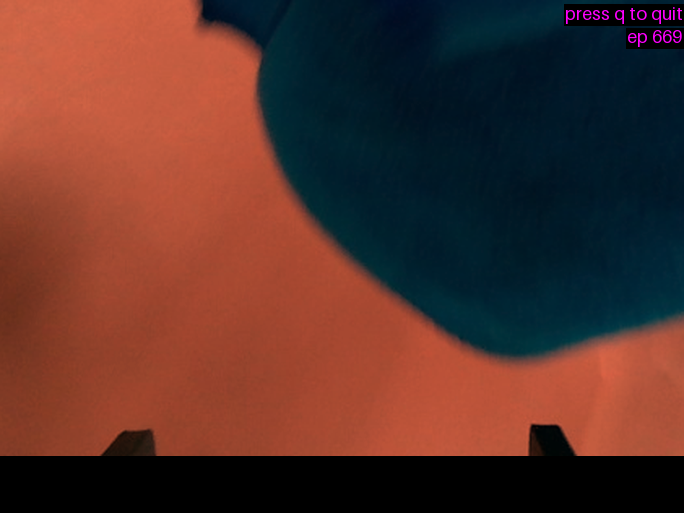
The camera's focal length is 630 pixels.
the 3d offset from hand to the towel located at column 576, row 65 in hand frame right 5.1 cm, up 9.4 cm and back 2.2 cm
